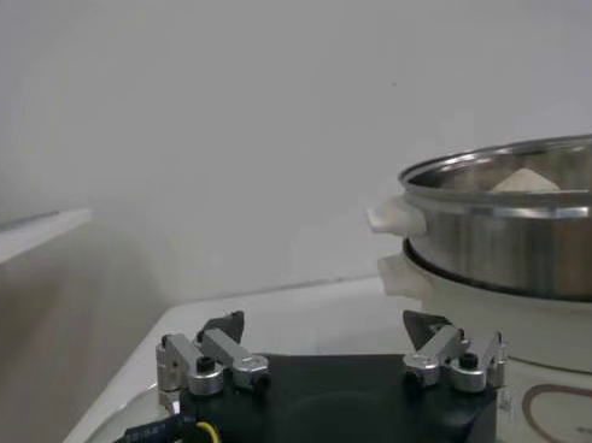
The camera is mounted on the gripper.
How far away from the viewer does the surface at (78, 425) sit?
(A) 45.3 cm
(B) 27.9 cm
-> A
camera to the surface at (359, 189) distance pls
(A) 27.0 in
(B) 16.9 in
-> A
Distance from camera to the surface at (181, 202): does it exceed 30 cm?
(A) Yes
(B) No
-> A
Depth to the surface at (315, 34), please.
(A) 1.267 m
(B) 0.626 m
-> B
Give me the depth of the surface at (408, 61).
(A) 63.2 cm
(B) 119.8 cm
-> A
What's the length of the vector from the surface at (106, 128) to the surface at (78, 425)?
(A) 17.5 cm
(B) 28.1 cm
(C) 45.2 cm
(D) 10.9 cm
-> C
